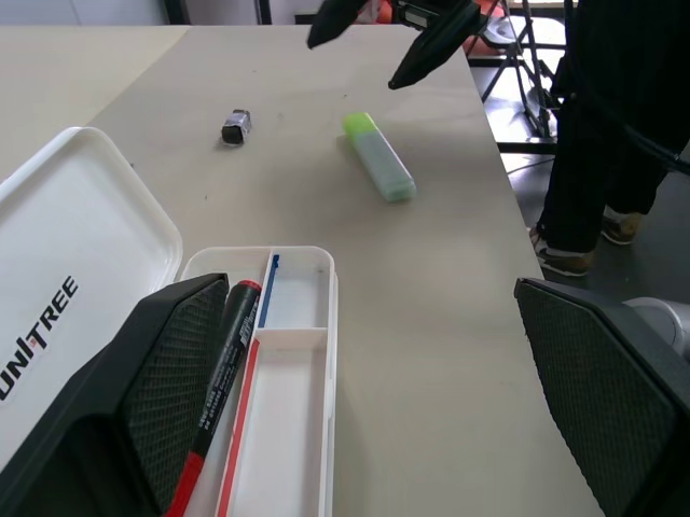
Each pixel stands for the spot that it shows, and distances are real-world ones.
line length point (x=156, y=444) to point (x=323, y=137): 347mm.
point (x=323, y=137) camera distance: 382mm.
lens-to-point (x=104, y=115) distance: 417mm.
